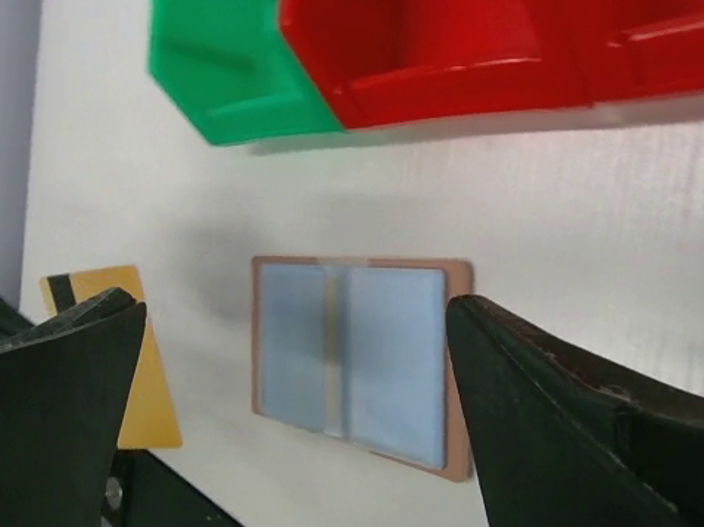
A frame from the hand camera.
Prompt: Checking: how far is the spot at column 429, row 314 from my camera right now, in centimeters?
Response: 28.8 centimeters.

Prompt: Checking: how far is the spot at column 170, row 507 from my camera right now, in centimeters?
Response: 45.5 centimeters.

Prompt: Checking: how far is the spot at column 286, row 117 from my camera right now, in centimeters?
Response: 30.5 centimeters.

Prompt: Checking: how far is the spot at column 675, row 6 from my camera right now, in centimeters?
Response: 21.5 centimeters.

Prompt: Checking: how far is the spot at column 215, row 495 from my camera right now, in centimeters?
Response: 41.4 centimeters.

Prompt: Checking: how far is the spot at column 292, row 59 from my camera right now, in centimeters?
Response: 26.7 centimeters.

